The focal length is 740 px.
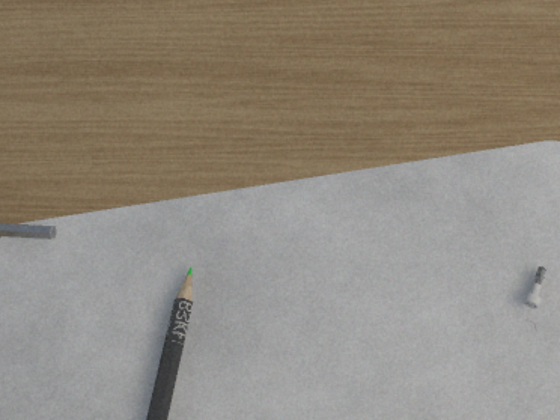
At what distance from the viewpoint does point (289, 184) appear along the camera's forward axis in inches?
14.67

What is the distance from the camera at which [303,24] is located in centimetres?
42.0

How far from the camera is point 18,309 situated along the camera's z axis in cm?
36.2

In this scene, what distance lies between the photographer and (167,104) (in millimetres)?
406

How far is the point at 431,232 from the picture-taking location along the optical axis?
350 mm

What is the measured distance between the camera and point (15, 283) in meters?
0.368

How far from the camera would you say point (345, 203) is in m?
0.363

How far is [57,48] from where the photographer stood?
0.434 metres
